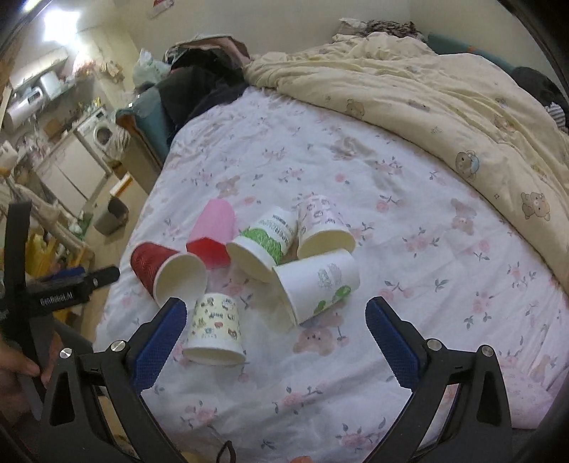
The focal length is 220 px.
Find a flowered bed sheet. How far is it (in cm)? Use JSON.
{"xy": [315, 389], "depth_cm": 17.6}
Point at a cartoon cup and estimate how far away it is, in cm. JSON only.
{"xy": [214, 338], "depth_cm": 19.4}
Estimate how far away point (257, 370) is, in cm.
21.8
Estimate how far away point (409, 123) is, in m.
0.33
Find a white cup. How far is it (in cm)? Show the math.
Location: (263, 243)
Edges: (246, 228), (286, 253)
Size in pixels = sqrt((286 - 246)^2 + (253 - 228)^2) = 47 px
Real size ≈ 5.8 cm
Depth = focal length * real size / size in pixels = 220 * 5.8 / 47 = 27.1 cm
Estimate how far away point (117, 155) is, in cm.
72.1
